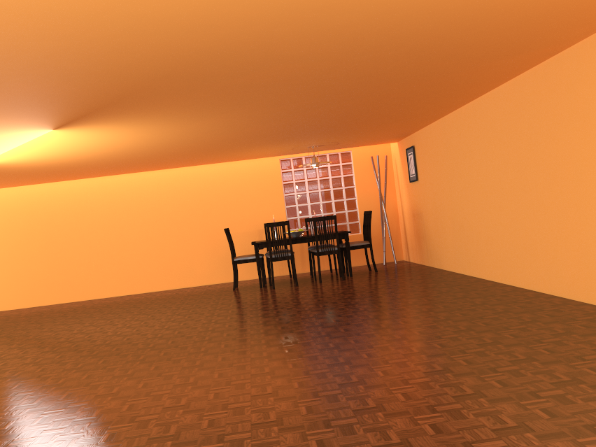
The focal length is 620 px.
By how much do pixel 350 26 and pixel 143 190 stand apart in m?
6.47

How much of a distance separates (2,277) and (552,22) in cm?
803

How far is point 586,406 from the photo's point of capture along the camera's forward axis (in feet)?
7.53

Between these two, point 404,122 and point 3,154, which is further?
point 404,122

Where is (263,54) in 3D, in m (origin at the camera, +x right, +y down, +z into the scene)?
(-0.19, -0.91, 3.36)

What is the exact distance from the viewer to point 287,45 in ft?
10.7

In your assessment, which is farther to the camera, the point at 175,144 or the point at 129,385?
the point at 175,144

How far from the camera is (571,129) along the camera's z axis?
4.23 m

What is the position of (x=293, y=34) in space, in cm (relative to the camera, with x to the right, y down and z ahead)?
(-2, -93, 308)

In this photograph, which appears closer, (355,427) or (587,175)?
(355,427)

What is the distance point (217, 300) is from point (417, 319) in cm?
313

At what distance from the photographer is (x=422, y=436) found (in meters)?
2.18

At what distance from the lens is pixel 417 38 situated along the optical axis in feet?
11.3

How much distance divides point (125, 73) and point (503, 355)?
2.49m

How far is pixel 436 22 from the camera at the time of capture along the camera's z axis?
10.4ft

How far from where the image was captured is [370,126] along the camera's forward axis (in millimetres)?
6858

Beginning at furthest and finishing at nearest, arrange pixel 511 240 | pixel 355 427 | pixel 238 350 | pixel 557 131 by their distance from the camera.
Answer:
pixel 511 240, pixel 557 131, pixel 238 350, pixel 355 427

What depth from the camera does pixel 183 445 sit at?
235 centimetres

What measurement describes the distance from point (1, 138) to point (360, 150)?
5.51m

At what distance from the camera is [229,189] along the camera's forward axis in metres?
9.10

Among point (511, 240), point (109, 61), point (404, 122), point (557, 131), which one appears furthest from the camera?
point (404, 122)

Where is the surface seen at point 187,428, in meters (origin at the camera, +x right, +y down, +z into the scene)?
(-0.46, 0.86, 2.56)

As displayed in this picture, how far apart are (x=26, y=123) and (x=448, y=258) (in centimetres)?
475
